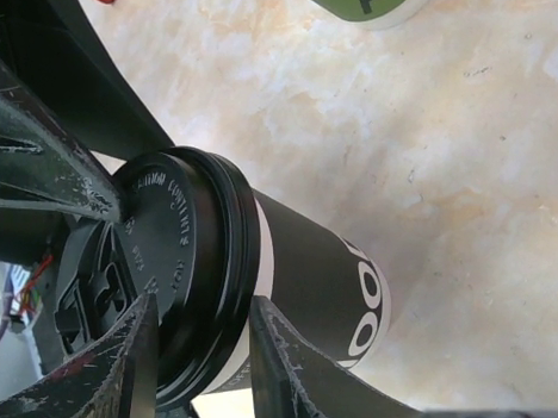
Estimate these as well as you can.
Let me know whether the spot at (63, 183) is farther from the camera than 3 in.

yes

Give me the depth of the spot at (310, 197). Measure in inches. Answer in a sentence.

The spot at (310, 197) sits 11.0 in from the camera.

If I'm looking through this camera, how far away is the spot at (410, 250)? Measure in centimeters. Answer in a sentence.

Relative to the camera, the spot at (410, 250) sits at a depth of 23.5 cm.

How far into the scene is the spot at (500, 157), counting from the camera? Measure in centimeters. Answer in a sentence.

The estimated depth of the spot at (500, 157) from the camera is 22.0 cm.

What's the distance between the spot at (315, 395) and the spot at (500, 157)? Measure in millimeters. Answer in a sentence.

distance from the spot at (315, 395) to the spot at (500, 157) is roughly 171 mm

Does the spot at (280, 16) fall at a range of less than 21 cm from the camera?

no

